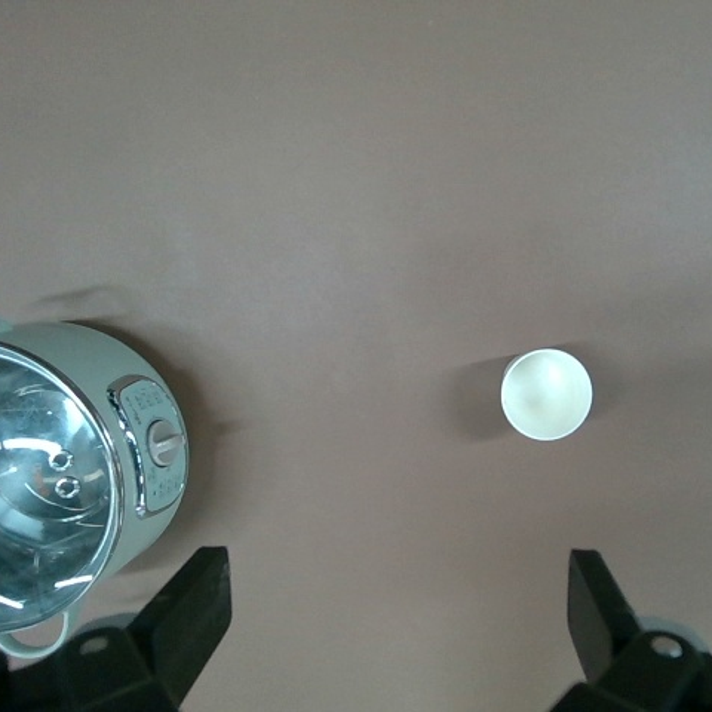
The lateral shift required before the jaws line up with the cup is 4.7 inches to the right.
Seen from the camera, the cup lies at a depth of 22.3 inches.
